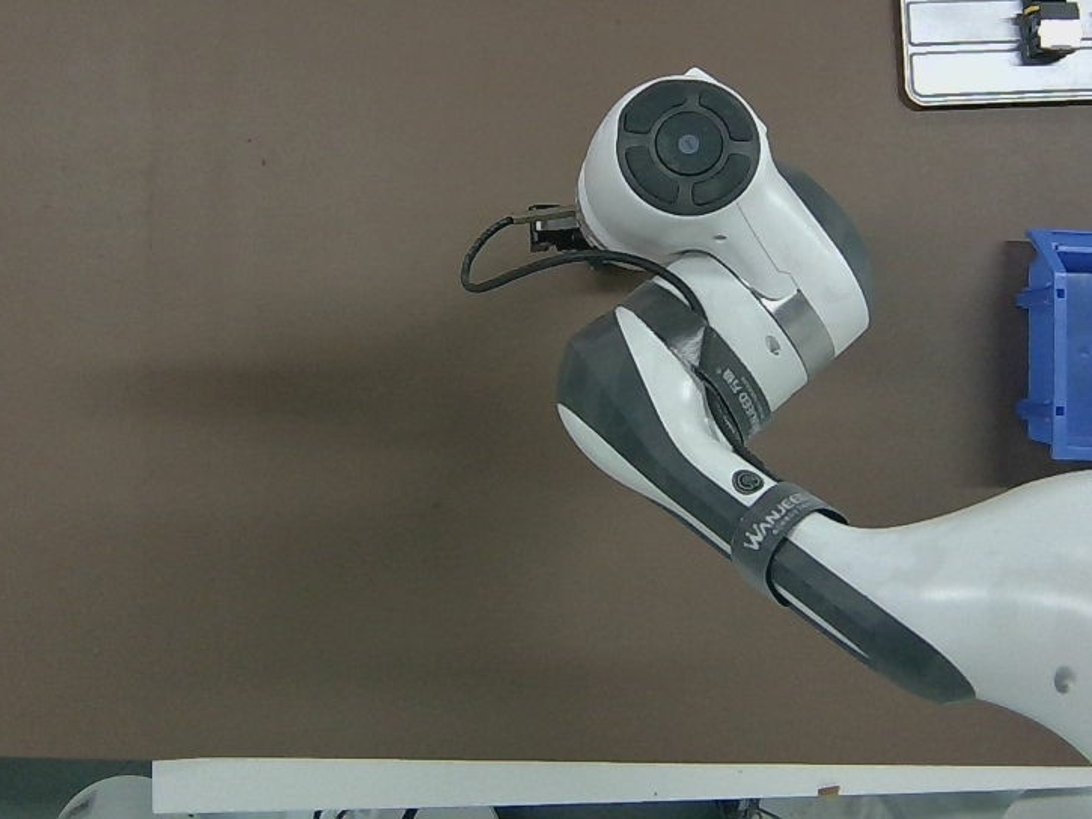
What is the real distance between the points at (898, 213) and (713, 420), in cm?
41.6
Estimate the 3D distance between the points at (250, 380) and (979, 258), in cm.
60.8
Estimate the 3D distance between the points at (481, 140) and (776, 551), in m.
0.51
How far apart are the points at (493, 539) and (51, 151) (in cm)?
48.5
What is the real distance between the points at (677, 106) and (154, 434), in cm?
57.4
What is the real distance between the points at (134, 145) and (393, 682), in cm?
48.6
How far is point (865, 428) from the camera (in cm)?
84.4
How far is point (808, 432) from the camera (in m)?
0.84
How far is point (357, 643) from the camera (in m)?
0.82
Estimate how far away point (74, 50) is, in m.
0.86
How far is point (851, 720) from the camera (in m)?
0.82
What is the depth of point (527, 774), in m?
0.82
